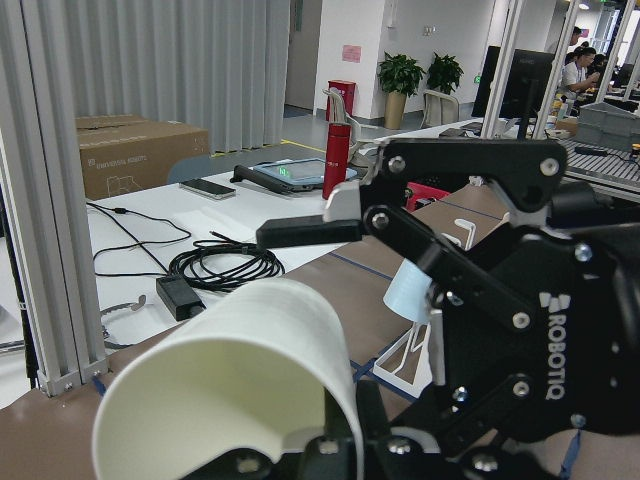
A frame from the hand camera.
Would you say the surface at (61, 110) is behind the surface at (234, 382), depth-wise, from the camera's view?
Yes
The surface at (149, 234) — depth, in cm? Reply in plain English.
Measured from the camera, the surface at (149, 234) is 106.2 cm away.
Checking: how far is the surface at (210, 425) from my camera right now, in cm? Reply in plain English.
The range from the camera to the surface at (210, 425) is 17.6 cm.
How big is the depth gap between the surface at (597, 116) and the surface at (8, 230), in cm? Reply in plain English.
How much farther the surface at (597, 116) is than the surface at (8, 230) from the camera: 164.6 cm.
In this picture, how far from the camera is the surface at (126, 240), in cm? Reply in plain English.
The estimated depth of the surface at (126, 240) from the camera is 102.5 cm.
